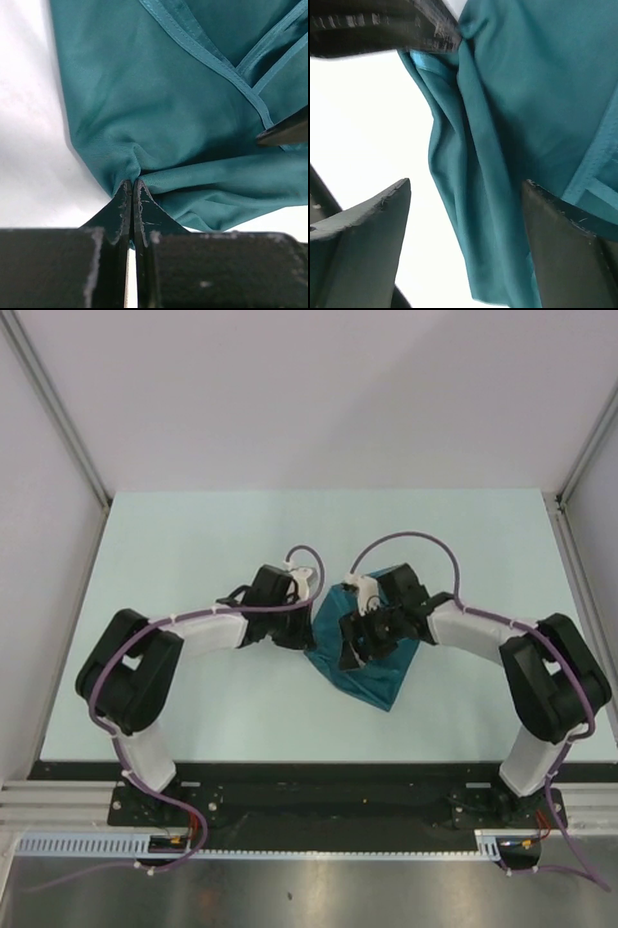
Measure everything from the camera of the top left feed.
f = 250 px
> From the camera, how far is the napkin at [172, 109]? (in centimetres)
Around 16.2cm
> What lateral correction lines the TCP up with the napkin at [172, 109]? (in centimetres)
Right: 2.8cm
